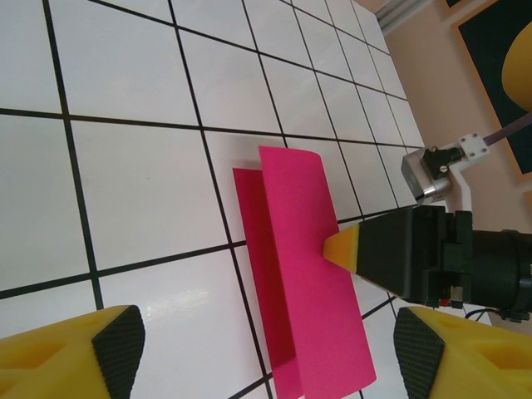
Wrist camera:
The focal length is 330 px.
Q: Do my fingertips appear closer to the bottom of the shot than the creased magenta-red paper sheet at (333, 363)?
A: No
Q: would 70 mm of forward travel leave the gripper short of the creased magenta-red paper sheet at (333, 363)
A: Yes
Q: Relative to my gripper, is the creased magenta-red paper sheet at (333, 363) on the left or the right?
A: Right!
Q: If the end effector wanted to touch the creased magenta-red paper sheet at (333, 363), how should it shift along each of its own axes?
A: 49 mm to the right, 139 mm down and 92 mm forward
